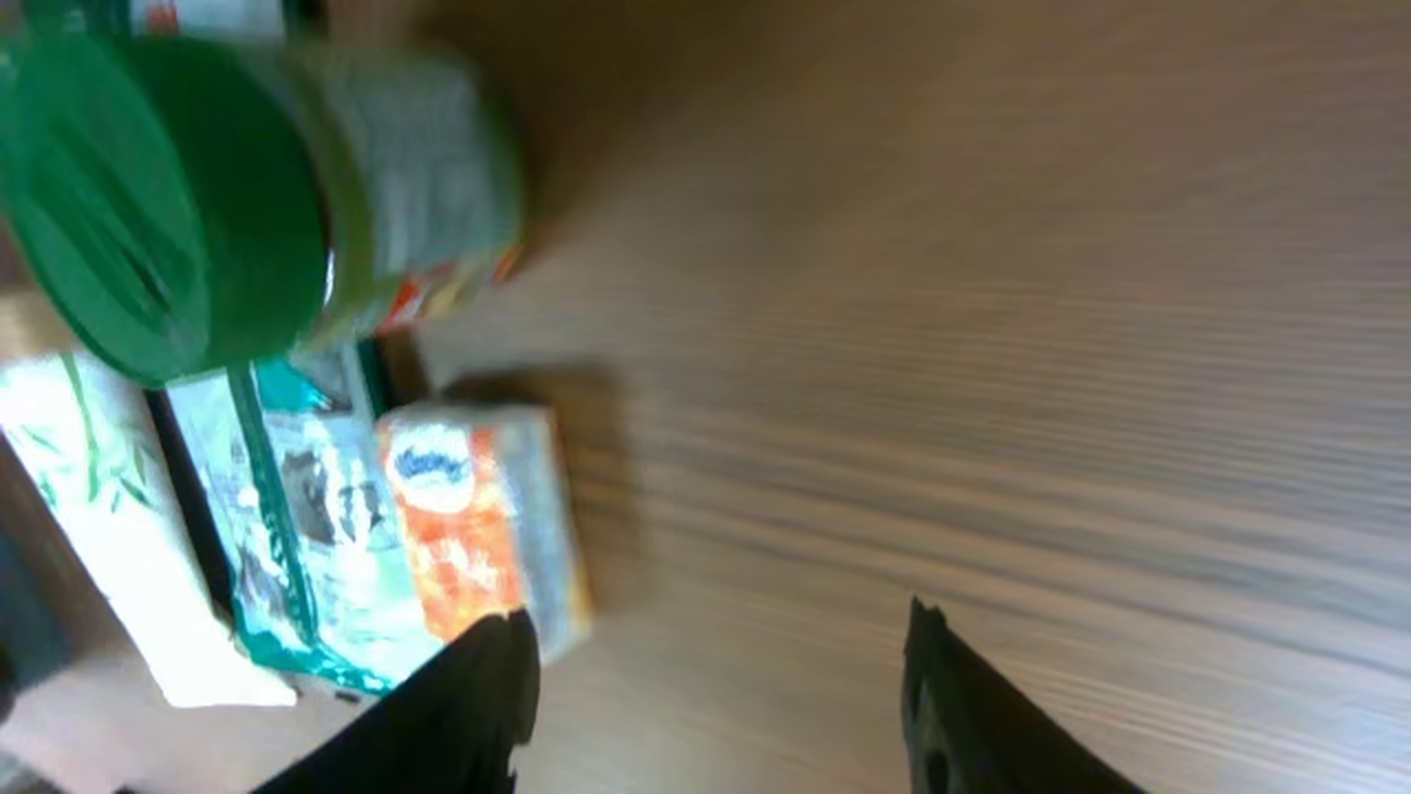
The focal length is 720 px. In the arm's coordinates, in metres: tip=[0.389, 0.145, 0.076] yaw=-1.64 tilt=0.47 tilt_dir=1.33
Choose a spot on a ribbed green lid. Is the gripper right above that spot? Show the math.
Ribbed green lid: at (159, 190)
Going straight down, the gripper lands at: (862, 434)
Error right in the image ≈ -0.099 m
Error up in the image ≈ 0.056 m
Image right, in the arm's axes = (cos(yaw), sin(yaw)) = (cos(-1.64), sin(-1.64)) = (-0.069, -0.998)
Image up, in the arm's axes = (-sin(yaw), cos(yaw)) = (0.998, -0.069)
Move = error right × image right + error up × image up = -0.099 × (-0.069, -0.998) + 0.056 × (0.998, -0.069) = (0.063, 0.095) m
Target = tip + move = (0.389, 0.145) + (0.063, 0.095) = (0.452, 0.240) m
Length of the move = √(0.063² + 0.095²) = 0.114 m
Lined up (within 0.02 m)? 0.114 ≥ 0.02, so no
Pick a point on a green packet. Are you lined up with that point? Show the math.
Green packet: at (276, 420)
Going straight down, the gripper lands at: (862, 434)
Error right in the image ≈ -0.195 m
Error up in the image ≈ -0.026 m
Image right, in the arm's axes = (cos(yaw), sin(yaw)) = (cos(-1.64), sin(-1.64)) = (-0.069, -0.998)
Image up, in the arm's axes = (-sin(yaw), cos(yaw)) = (0.998, -0.069)
Move = error right × image right + error up × image up = -0.195 × (-0.069, -0.998) + (-0.026) × (0.998, -0.069) = (-0.012, 0.196) m
Target = tip + move = (0.389, 0.145) + (-0.012, 0.196) = (0.377, 0.341) m
Length of the move = √((-0.012)² + 0.196²) = 0.196 m
Lined up (within 0.02 m)? 0.196 ≥ 0.02, so no
